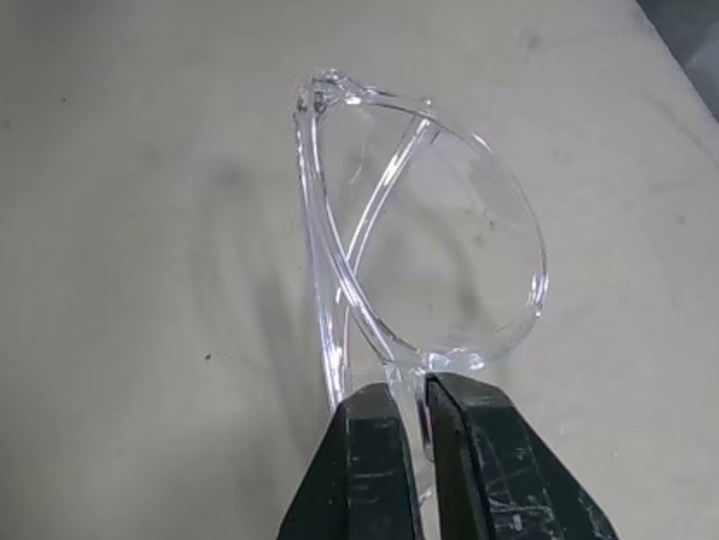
Range to pixel (189, 192)? Tell me briefly.

Somewhere near 5.9 inches.

Range to pixel (82, 61)? Tell me briefly.

Somewhere near 6.5 inches.

Range to pixel (95, 127)? Tell me briefly.

Somewhere near 6.2 inches.

